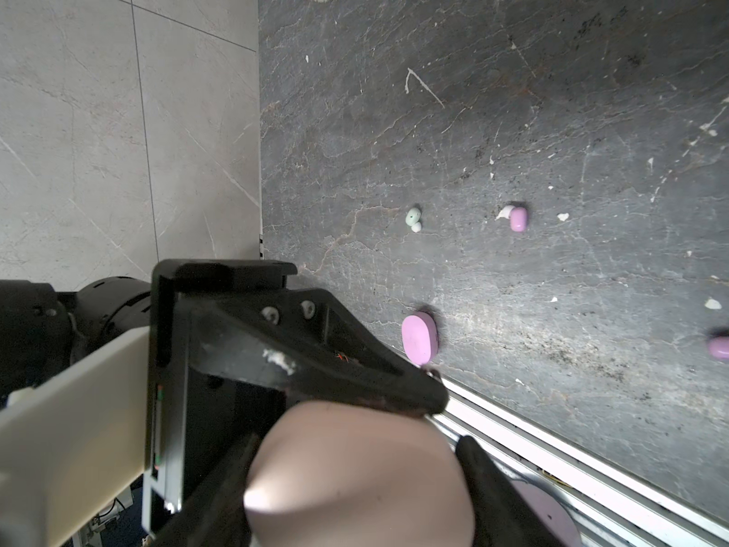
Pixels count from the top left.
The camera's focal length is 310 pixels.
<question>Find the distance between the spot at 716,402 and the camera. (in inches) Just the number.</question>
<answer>9.1</answer>
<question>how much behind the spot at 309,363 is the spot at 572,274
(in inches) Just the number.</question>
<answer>7.6</answer>
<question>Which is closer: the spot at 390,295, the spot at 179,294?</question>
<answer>spot at 179,294</answer>
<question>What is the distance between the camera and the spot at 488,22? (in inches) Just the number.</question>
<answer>11.7</answer>
